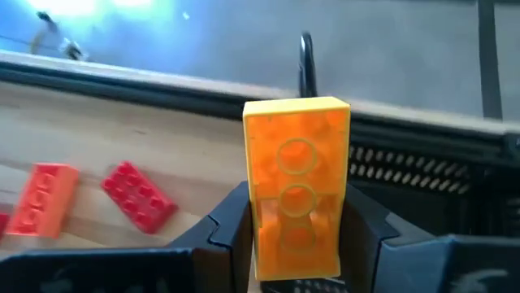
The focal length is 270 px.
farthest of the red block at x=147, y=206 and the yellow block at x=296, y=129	The red block
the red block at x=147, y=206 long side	6.6 centimetres
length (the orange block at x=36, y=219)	6.4 centimetres
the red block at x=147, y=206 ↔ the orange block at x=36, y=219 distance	10.1 centimetres
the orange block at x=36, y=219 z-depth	22.8 centimetres
